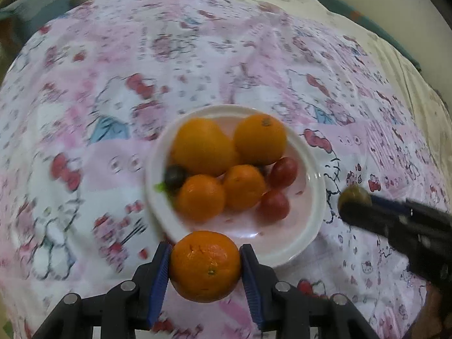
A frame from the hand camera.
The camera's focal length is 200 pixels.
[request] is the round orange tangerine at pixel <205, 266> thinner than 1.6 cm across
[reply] No.
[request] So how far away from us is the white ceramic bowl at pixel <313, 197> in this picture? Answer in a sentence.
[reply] The range from the camera to the white ceramic bowl at pixel <313, 197> is 20.6 cm.
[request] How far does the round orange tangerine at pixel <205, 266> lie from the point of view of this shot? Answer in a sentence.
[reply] The round orange tangerine at pixel <205, 266> is at a depth of 9.6 cm.
